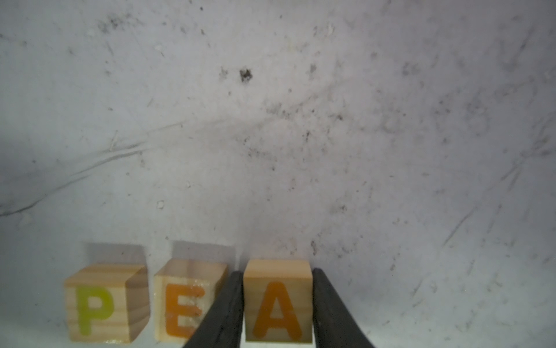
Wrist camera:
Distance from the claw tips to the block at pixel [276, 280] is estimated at 1.1 cm.
